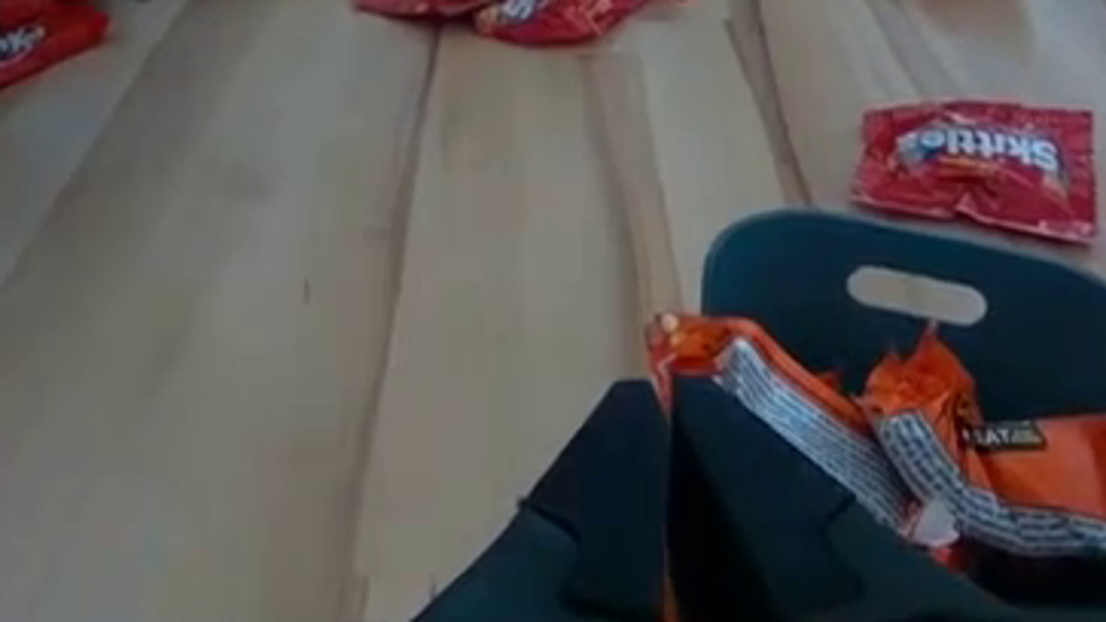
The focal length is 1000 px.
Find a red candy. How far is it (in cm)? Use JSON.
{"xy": [982, 163], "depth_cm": 35.3}
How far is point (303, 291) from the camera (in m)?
0.331
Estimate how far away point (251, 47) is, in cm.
47.1
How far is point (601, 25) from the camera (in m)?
0.461
